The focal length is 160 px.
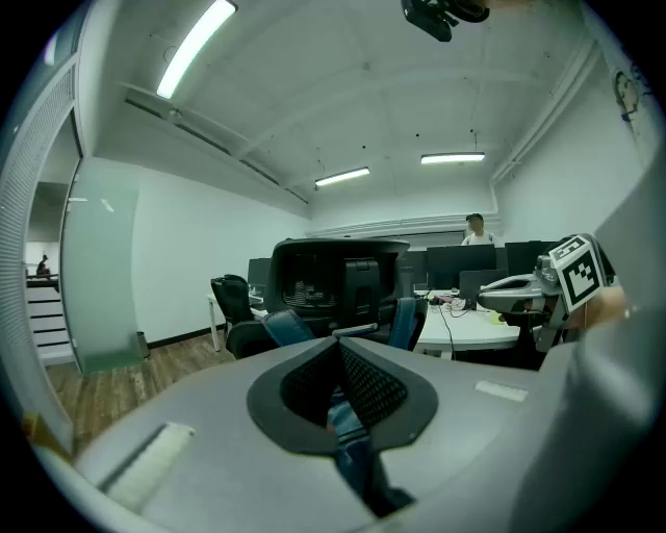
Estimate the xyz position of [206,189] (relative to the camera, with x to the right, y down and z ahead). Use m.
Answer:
(-2.049, -1.180, 1.970)

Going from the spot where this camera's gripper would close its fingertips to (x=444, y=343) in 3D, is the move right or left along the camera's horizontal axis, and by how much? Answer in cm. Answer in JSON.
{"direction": "right", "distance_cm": 46.4}

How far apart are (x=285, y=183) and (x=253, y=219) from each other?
1.367m

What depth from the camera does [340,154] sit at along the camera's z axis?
9.167 feet

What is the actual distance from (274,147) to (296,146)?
0.423m

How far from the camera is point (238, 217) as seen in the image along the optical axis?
2548 mm

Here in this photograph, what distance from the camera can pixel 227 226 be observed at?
2345 mm

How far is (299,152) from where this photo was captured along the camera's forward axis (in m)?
2.700

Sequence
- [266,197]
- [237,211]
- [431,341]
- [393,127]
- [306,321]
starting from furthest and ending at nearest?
[266,197], [237,211], [393,127], [431,341], [306,321]

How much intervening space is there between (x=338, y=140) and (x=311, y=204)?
2261 mm

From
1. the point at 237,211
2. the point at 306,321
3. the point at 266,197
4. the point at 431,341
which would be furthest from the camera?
the point at 266,197

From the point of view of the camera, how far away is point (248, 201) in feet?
8.921

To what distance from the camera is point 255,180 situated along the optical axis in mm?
2900

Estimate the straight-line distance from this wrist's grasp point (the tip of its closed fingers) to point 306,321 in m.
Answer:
0.193

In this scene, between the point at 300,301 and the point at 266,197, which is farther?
the point at 266,197

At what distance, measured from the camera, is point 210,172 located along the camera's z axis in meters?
2.004

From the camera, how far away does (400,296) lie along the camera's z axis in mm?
374

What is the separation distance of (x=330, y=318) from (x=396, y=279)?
0.653 ft

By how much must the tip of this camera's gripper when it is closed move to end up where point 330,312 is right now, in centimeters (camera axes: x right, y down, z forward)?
(-1.6, 4.1, 18.1)

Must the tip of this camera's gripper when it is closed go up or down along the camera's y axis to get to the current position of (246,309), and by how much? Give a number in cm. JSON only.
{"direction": "down", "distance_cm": 30.5}

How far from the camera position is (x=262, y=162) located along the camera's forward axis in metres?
2.893

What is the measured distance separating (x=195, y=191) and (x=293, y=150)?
191.5 centimetres

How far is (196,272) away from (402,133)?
3.989 meters

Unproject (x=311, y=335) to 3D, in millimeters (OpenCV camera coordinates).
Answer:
(-41, 131, 268)

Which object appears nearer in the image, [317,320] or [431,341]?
[317,320]

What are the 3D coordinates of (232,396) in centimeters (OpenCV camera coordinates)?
(-4.9, 6.4, 5.4)
